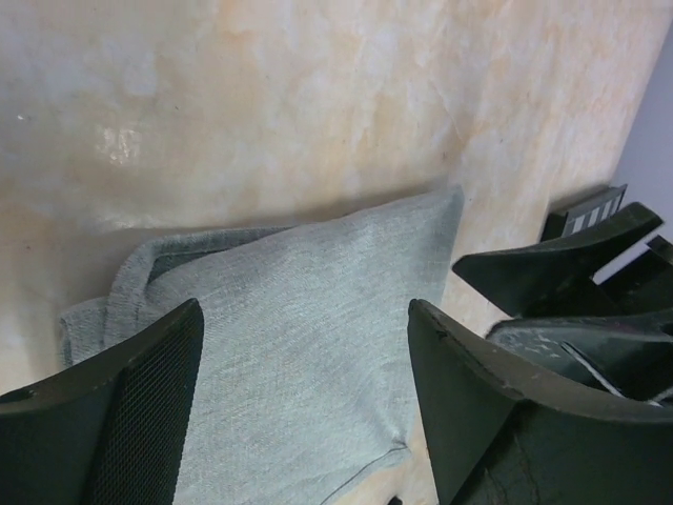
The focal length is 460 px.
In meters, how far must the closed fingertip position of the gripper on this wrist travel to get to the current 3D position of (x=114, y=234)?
0.072

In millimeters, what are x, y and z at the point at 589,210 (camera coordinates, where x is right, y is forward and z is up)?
(319, 594, 53)

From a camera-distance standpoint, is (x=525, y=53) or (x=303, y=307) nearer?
(x=303, y=307)

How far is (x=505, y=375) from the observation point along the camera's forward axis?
0.088 m

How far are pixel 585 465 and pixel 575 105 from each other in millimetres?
505

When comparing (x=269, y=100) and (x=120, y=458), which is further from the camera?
(x=269, y=100)

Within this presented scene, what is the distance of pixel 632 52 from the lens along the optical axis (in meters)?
0.574

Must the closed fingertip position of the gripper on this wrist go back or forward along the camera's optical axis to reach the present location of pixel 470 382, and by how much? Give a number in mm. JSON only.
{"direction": "back", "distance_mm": 54}

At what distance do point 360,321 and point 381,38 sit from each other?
0.161 metres

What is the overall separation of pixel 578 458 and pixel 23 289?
0.150 metres

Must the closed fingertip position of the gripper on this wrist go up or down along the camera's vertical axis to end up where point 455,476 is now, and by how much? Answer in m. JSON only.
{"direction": "down", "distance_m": 0.031}

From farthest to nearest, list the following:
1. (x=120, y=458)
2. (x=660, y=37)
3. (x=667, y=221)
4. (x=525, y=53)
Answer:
(x=667, y=221)
(x=660, y=37)
(x=525, y=53)
(x=120, y=458)

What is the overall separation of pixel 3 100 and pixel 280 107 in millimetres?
101

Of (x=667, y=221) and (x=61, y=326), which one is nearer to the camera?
(x=61, y=326)

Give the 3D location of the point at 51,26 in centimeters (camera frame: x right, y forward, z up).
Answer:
(-7.9, 11.9, 6.2)

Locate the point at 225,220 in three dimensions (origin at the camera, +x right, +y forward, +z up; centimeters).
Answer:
(-4.7, 18.7, 1.3)

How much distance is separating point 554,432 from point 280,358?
0.190 metres

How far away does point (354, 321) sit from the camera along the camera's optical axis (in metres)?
0.281

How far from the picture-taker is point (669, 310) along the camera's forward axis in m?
0.225

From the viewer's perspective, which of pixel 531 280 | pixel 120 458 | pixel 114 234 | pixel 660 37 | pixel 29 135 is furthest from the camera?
pixel 660 37

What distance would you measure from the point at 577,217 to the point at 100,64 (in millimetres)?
559

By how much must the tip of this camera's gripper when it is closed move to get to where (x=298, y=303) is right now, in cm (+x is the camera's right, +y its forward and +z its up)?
(-1.0, 8.1, -0.6)

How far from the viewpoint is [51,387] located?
0.246ft

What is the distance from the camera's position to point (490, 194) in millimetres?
390

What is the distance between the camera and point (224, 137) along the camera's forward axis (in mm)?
173

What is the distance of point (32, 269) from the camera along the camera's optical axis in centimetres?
13.5

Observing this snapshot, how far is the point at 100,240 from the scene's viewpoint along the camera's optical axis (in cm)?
14.9
